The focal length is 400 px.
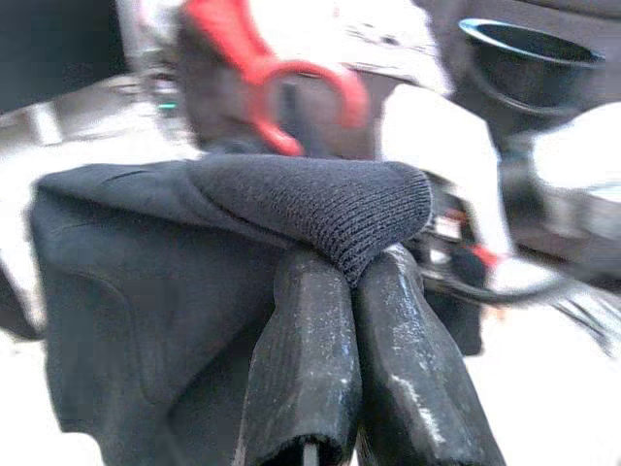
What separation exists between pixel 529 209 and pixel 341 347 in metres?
0.16

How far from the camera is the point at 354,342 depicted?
60 millimetres

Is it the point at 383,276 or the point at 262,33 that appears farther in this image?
the point at 262,33

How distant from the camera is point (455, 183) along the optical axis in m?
0.18

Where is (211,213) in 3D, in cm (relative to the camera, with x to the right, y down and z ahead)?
(-2.8, -0.5, 10.9)

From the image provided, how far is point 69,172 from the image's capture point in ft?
0.64

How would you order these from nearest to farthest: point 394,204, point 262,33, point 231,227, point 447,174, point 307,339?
point 307,339
point 394,204
point 231,227
point 447,174
point 262,33

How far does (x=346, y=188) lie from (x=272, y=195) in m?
0.02

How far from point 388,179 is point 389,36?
1.24 meters

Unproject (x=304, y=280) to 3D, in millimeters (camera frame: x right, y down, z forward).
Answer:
(-1, 8, 69)

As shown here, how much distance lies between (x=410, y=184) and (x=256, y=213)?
0.04 metres

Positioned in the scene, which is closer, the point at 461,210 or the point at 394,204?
the point at 394,204

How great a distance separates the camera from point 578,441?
892mm

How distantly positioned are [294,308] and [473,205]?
0.14 metres

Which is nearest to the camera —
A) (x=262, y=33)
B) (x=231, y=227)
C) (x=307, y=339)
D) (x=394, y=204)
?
(x=307, y=339)

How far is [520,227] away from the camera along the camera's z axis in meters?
0.18

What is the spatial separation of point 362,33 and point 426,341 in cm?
126.7

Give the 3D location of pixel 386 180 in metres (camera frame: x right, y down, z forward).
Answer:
(0.015, -0.011, 0.081)

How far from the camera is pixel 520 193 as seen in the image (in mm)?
181

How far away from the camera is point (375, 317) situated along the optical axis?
6.2 cm

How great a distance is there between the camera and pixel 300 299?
0.07 m

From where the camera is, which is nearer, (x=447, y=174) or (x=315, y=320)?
(x=315, y=320)

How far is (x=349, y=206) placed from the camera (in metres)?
0.07
